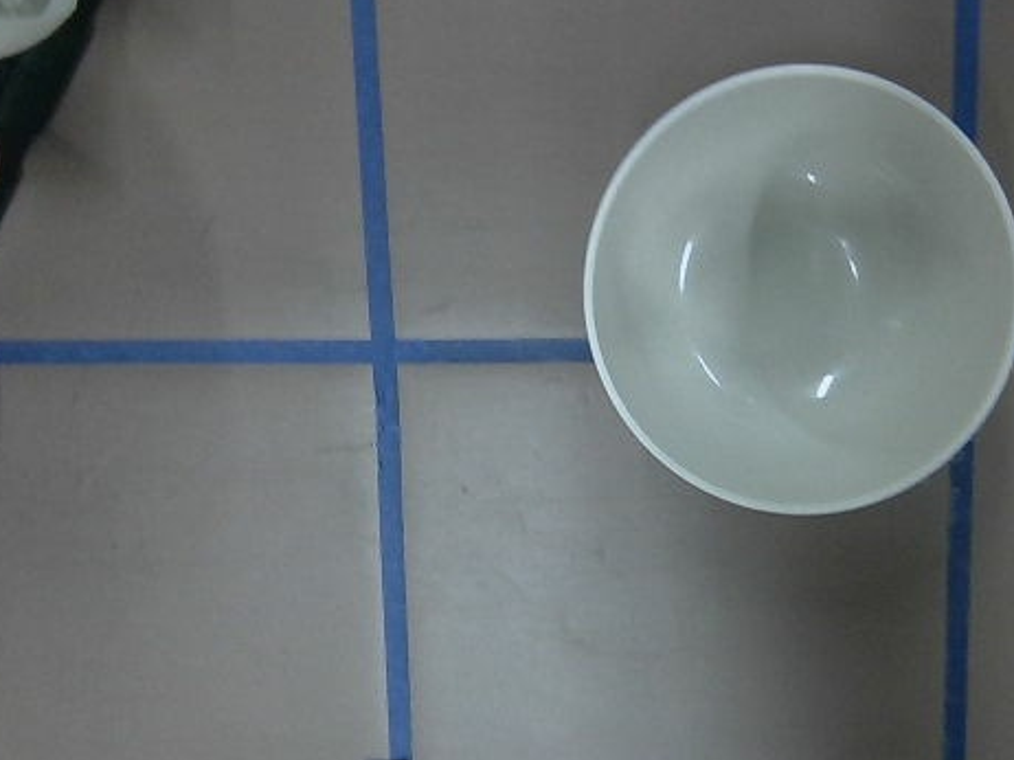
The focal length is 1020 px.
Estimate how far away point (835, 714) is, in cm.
44.0
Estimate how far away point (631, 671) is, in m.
0.438
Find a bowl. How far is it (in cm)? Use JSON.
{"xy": [806, 264], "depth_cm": 41.5}
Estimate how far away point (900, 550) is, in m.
0.430
